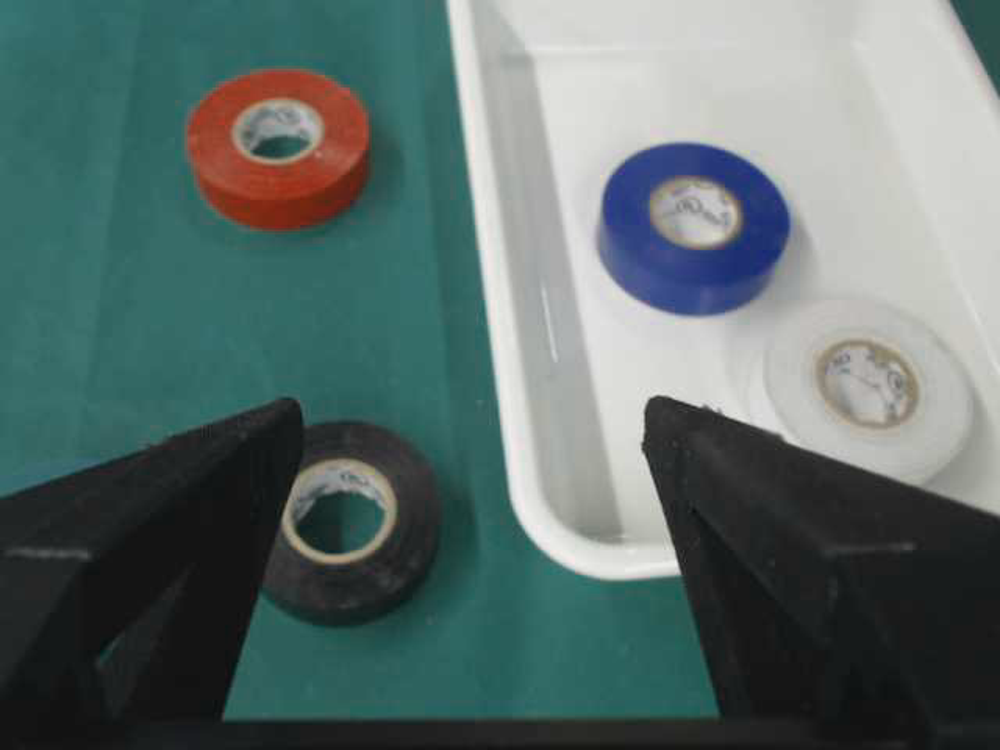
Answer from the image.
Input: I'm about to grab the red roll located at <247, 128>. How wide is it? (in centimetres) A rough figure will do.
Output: It's about 7 cm across.
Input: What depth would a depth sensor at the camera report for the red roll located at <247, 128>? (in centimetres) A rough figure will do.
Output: Roughly 41 cm.
